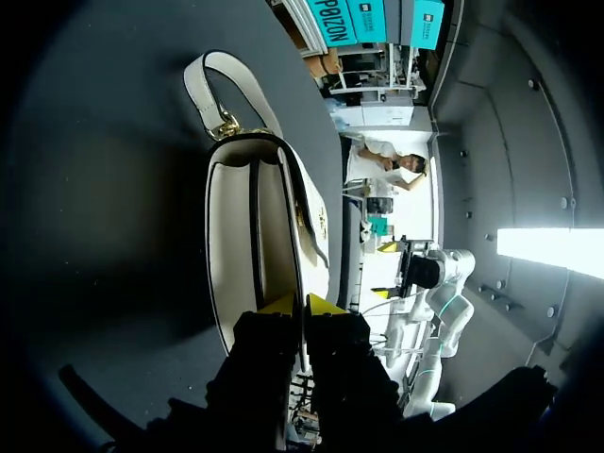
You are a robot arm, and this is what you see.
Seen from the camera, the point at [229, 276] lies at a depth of 4.4 inches.
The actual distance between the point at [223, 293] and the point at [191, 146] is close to 4.1 inches.
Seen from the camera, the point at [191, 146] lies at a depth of 4.8 inches.
